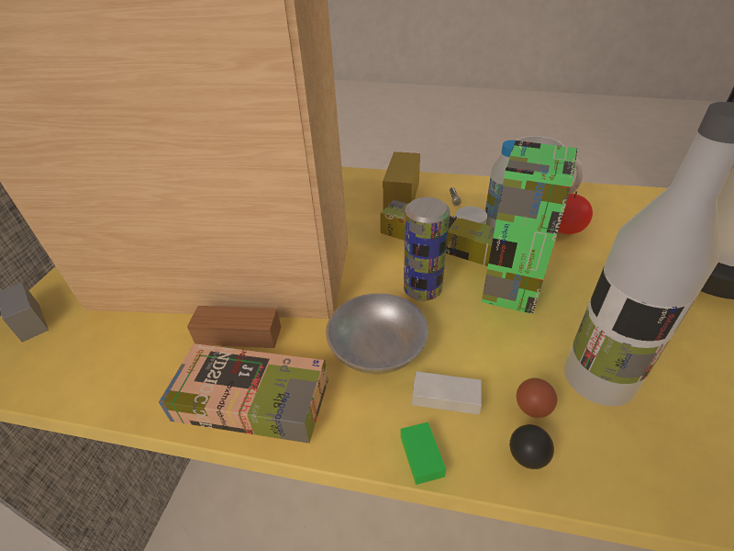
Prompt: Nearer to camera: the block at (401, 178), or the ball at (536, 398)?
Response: ball

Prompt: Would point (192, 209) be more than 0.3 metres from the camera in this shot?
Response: Yes.

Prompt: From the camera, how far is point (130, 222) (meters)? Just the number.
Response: 0.507

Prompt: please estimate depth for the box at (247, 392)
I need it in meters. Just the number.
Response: 0.461

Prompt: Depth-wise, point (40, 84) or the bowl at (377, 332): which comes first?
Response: point (40, 84)

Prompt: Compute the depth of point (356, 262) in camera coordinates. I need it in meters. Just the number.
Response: 0.671

